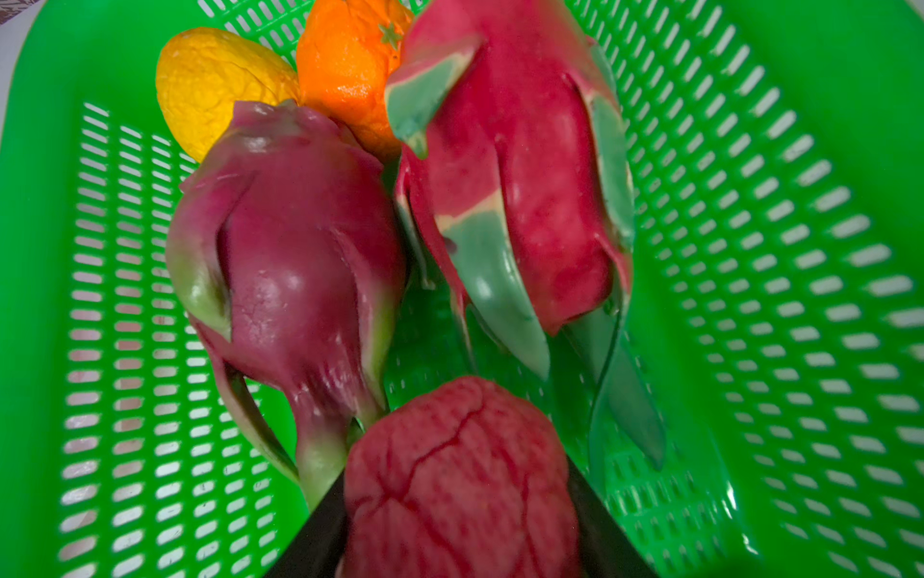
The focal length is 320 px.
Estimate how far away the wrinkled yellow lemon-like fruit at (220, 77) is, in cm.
15.0
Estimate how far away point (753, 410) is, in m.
0.122
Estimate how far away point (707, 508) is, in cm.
13.3
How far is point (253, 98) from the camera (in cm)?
14.9
